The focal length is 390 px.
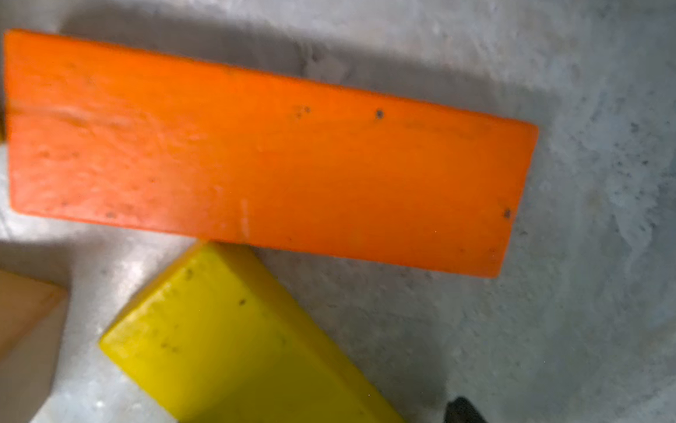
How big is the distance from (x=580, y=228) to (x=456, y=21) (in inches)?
2.09

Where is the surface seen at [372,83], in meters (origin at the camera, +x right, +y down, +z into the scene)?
(0.007, -0.024, 0.078)

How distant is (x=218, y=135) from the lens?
6.5 cm

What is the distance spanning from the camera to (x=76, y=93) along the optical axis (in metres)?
0.059

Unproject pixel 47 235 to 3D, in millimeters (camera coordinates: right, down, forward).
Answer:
(-61, 5, 78)

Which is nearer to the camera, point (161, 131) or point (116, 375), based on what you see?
point (161, 131)

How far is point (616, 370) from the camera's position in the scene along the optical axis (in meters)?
0.108

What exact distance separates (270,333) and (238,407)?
0.017m

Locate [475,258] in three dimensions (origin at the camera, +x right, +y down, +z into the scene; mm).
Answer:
(26, 8, 77)

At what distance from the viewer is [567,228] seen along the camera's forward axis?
9.4 cm

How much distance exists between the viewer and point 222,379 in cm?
7.7

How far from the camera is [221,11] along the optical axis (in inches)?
2.76

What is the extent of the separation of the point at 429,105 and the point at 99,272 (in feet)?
0.245

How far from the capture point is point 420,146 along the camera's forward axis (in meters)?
0.070

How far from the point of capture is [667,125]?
3.54 inches

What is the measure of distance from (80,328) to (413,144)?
0.080 meters

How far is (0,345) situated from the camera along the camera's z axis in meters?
0.063

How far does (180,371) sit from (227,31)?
0.061 m

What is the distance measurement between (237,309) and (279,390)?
1.8cm

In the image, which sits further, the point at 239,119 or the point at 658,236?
the point at 658,236
